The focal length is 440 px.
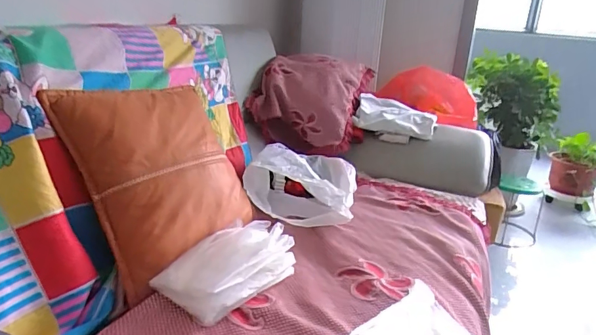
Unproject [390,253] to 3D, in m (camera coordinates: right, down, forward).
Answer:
(0.200, 0.188, 0.964)

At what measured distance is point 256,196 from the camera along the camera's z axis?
1.091 m

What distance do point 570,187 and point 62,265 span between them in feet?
7.461

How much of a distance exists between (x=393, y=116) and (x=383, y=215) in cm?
47.1

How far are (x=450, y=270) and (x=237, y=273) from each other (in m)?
0.448

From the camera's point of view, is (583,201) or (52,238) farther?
(583,201)

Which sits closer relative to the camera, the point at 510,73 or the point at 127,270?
the point at 127,270

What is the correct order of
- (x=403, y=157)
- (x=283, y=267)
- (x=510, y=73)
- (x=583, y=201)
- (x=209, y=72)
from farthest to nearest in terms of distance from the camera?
(x=583, y=201), (x=510, y=73), (x=403, y=157), (x=209, y=72), (x=283, y=267)

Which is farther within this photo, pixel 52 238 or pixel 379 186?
pixel 379 186

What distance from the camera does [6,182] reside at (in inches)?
26.65

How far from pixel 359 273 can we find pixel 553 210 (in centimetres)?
182.7

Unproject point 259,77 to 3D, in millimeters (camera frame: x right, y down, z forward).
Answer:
(-118, -277, 1362)

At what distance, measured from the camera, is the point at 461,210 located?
3.880ft

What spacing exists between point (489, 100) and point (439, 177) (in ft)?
3.032

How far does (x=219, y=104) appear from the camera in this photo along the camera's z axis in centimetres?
121.4

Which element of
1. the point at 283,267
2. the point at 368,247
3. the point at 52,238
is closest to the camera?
the point at 52,238

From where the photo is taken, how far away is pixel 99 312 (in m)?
0.727

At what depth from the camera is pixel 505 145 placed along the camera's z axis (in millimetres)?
1974

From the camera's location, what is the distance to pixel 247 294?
2.465 feet

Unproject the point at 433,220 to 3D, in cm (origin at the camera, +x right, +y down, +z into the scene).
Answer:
(33.5, 13.1, 109.7)

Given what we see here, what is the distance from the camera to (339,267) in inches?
34.59

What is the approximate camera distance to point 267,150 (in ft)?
3.694

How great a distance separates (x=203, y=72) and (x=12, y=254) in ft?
2.137
